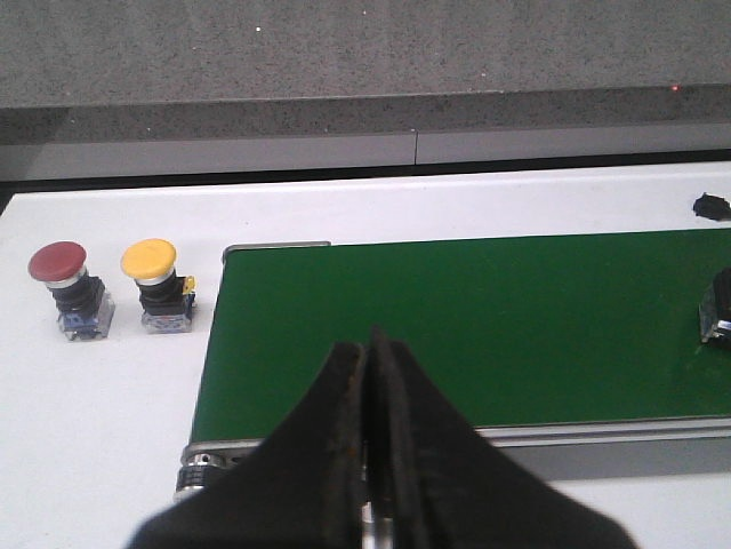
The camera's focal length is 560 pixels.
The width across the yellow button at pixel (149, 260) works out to 36 mm.
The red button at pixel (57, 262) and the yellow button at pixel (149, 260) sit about 63 mm from each other.
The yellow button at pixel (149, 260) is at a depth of 401 mm.
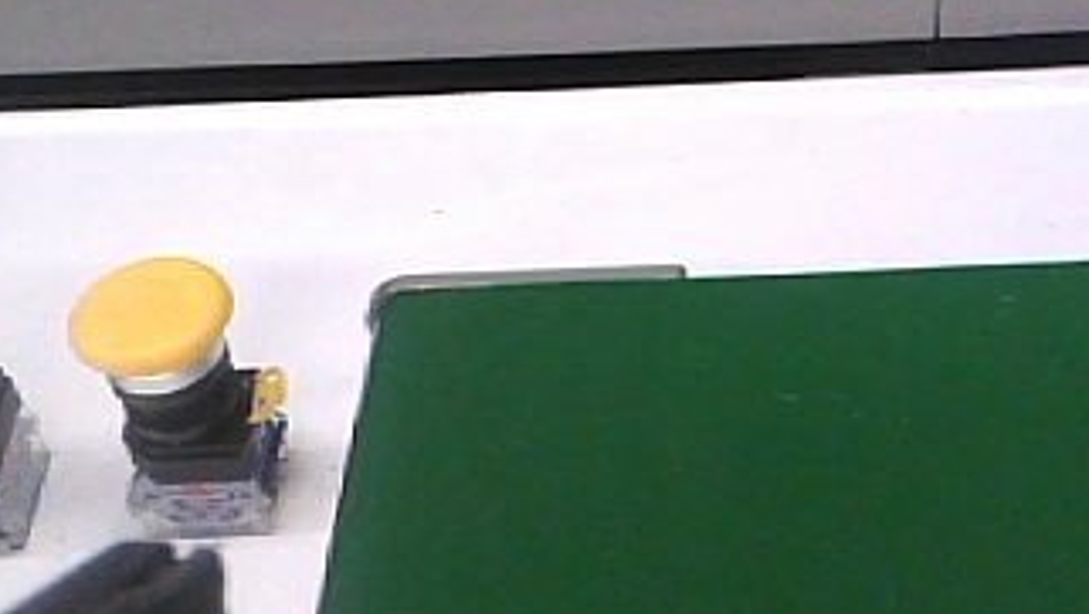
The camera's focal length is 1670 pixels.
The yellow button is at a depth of 407 mm.
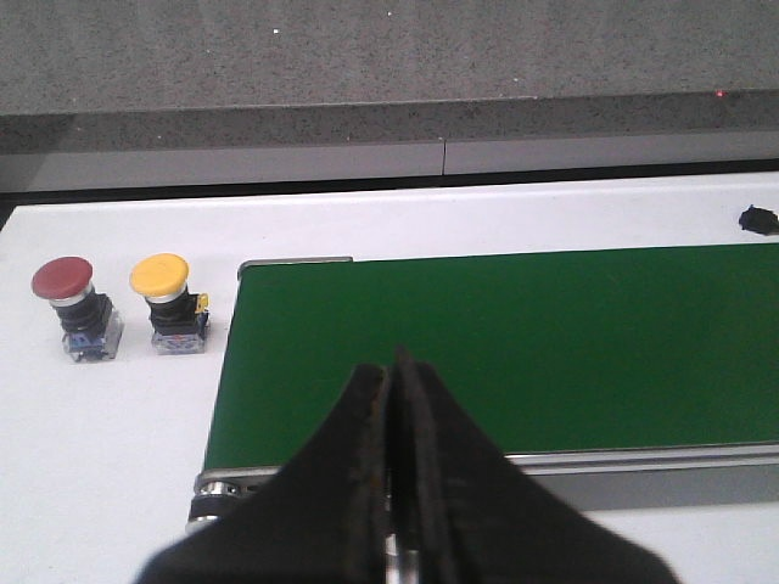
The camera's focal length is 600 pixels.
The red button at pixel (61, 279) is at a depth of 400 mm.
